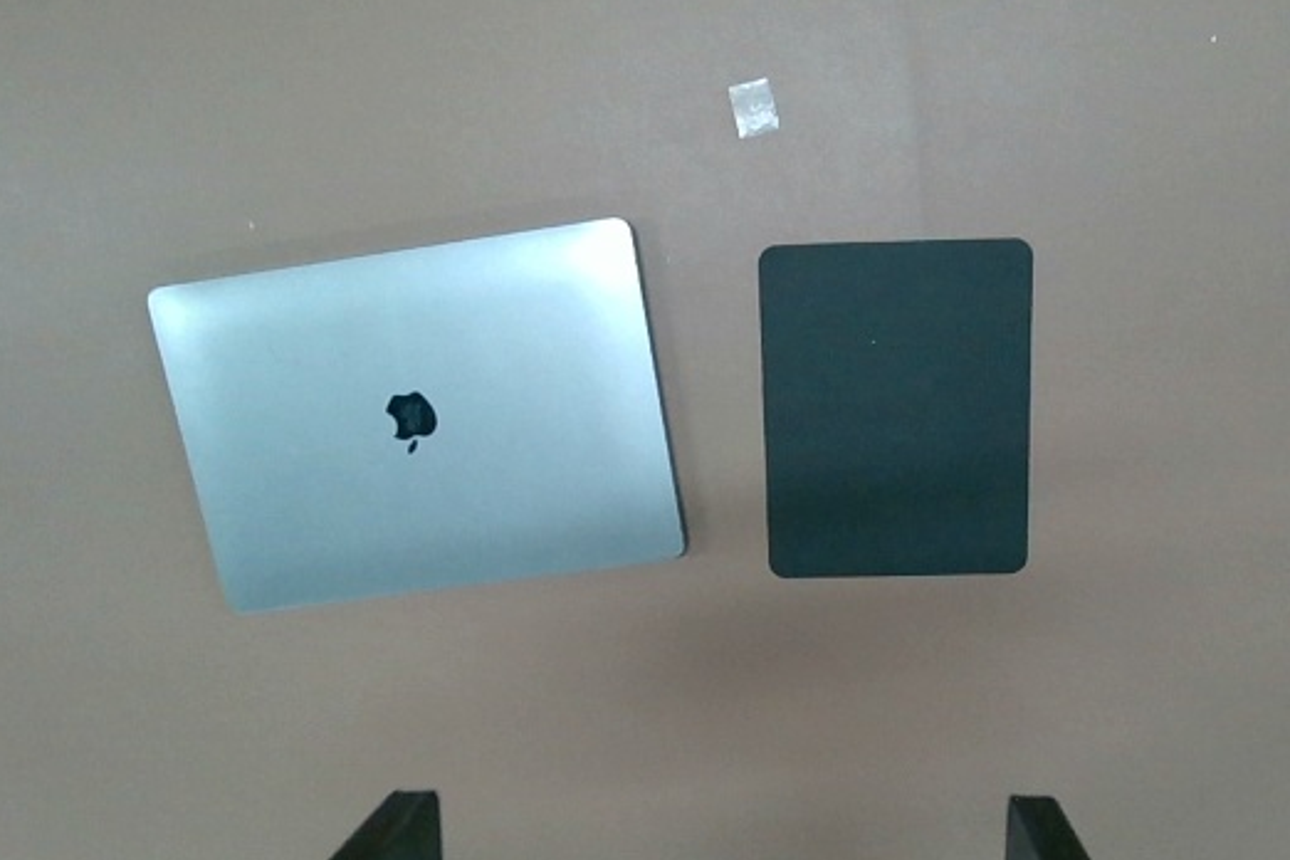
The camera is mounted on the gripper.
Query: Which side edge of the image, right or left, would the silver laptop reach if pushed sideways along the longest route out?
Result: Right.
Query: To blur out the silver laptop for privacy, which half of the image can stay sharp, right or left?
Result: Right.
